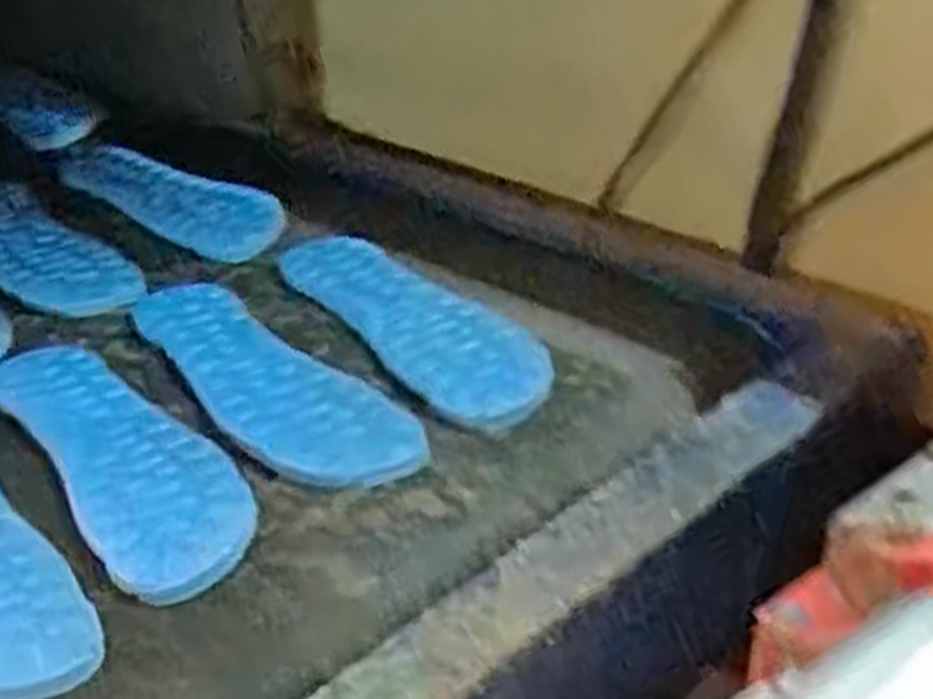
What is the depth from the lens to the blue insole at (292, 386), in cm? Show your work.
Opposite edges: (138, 300), (404, 477)
Real size parallel to the image plane ≈ 17.9 cm
Size in the image = √((404 − 138)² + (477 − 300)²) = 320 px
Focal length ≈ 1290 px
Depth = focal length × real size ÷ size in the image = 1290 × 17.9 ÷ 320 = 72.2 cm
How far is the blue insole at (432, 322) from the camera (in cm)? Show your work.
Opposite edges: (282, 253), (539, 407)
Real size parallel to the image plane ≈ 17.6 cm
Size in the image = √((539 − 282)² + (407 − 253)²) = 300 px
Depth = focal length × real size ÷ size in the image = 1290 × 17.6 ÷ 300 = 75.7 cm
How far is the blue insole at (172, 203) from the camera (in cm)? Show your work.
Opposite edges: (58, 165), (282, 234)
Real size parallel to the image plane ≈ 17.5 cm
Size in the image = √((282 − 58)² + (234 − 165)²) = 234 px
Depth = focal length × real size ÷ size in the image = 1290 × 17.5 ÷ 234 = 96.5 cm
